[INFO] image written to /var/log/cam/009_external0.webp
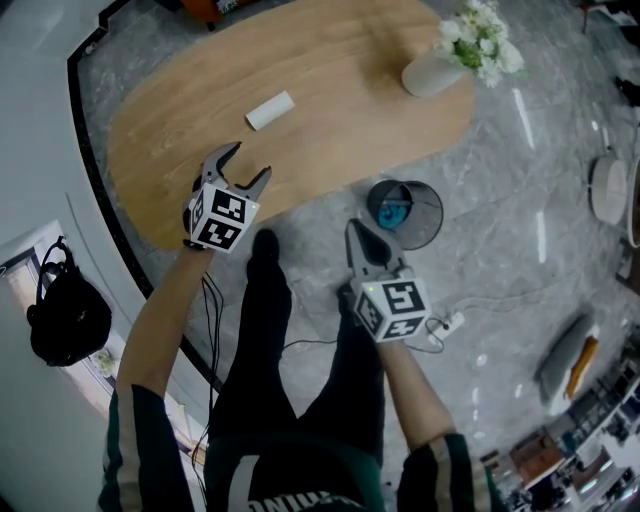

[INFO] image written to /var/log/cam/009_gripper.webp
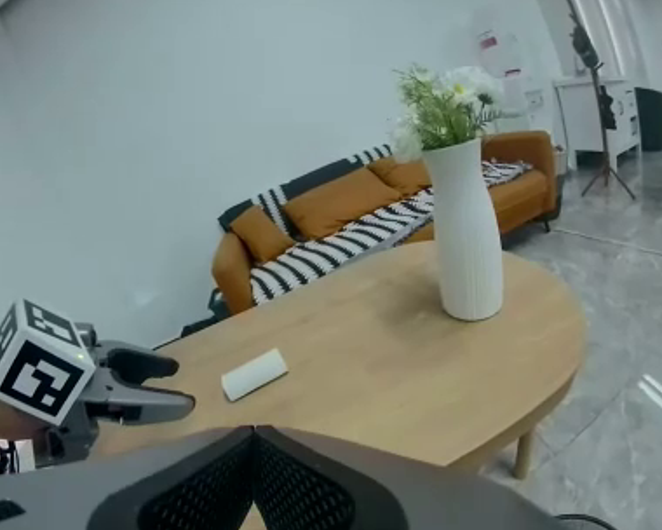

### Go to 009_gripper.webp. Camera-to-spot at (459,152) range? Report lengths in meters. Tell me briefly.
0.303 m, roughly.

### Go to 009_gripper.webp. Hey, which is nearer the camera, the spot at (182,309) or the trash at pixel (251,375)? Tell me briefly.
The closer one is the trash at pixel (251,375).

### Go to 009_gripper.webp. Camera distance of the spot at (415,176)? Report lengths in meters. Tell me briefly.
Roughly 1.355 m.

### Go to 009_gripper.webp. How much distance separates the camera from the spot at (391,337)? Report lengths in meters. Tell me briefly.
Looks like 0.407 m.

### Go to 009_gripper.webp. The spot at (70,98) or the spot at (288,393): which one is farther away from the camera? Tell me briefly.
It would be the spot at (70,98).

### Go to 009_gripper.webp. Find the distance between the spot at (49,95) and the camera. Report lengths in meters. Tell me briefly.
Depth: 0.866 m.

